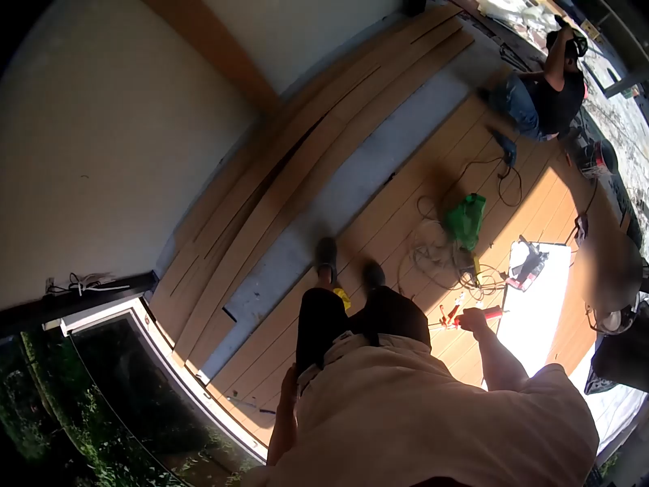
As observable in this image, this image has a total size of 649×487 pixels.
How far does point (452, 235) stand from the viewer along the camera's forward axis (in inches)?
51.61

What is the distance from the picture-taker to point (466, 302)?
133.7 cm

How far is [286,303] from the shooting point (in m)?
1.59

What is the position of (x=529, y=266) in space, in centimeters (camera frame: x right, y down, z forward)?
(129.0, 13.6, 117.7)

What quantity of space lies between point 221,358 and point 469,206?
2022mm

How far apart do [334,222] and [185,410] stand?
2652mm

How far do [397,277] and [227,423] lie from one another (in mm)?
1886

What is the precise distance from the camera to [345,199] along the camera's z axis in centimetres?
142.9

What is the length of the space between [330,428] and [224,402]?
1978 millimetres

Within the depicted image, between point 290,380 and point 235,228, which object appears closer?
point 290,380

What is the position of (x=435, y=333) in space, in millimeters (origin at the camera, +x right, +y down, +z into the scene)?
(682, 559, 1361)

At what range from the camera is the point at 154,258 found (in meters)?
1.67

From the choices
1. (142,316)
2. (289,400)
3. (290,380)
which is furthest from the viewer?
(142,316)

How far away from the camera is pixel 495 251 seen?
127.9cm

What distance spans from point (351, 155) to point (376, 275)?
2.381 feet

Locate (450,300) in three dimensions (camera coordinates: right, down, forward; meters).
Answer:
(0.754, 0.344, 1.340)

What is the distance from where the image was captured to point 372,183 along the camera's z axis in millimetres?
1397

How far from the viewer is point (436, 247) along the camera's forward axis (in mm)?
1381

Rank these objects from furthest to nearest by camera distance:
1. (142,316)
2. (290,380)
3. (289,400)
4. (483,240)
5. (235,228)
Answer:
(142,316) → (235,228) → (483,240) → (290,380) → (289,400)

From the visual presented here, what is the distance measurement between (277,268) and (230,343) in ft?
2.35

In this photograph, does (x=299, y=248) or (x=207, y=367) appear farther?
(x=207, y=367)

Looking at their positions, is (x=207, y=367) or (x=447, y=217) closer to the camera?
(x=447, y=217)

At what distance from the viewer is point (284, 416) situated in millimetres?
499
